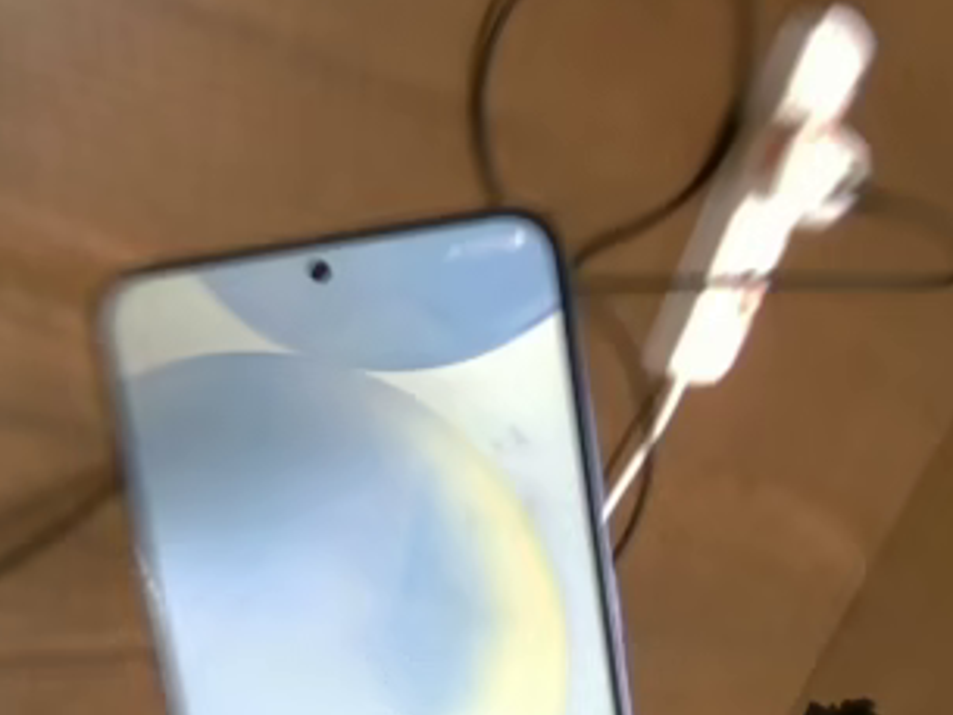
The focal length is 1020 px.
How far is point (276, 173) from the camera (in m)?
0.41
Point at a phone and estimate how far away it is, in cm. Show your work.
Position in the image: (348, 369)
Endpoints: (165, 656), (612, 582)
Apparent size = √((612 − 165)² + (656 − 582)²) = 453 px
Actual size ≈ 7.5 cm
Depth = focal length × actual size / apparent size = 1020 × 7.5 / 453 = 16.9 cm
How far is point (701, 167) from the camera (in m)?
0.56
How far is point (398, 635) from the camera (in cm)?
16.5
